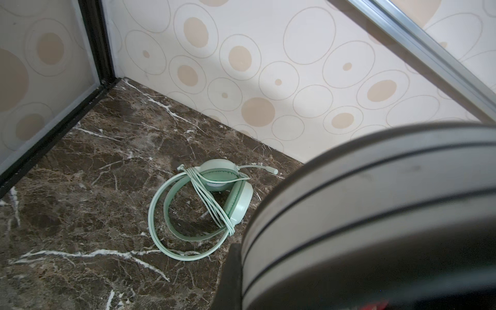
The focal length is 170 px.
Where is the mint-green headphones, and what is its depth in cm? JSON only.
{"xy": [217, 176], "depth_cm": 38.2}
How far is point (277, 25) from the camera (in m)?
0.359
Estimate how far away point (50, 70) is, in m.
0.363
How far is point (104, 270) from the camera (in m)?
0.305
